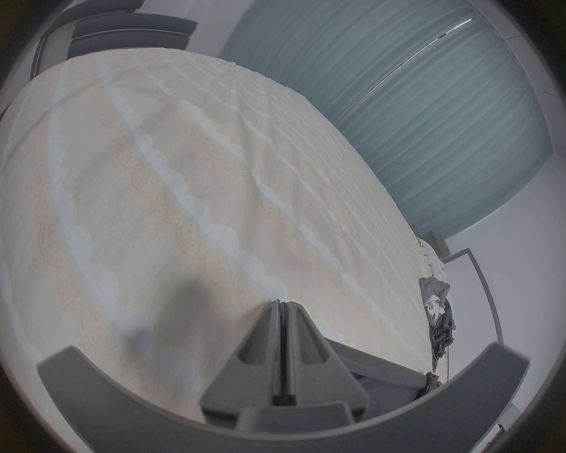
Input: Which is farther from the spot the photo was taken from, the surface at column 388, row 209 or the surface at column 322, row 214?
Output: The surface at column 388, row 209.
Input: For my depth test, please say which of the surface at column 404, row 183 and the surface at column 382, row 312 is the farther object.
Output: The surface at column 404, row 183.
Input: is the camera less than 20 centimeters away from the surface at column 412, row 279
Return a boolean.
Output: False
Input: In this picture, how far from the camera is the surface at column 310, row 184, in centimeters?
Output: About 22.8 centimeters.
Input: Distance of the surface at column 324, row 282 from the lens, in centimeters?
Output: About 14.8 centimeters.
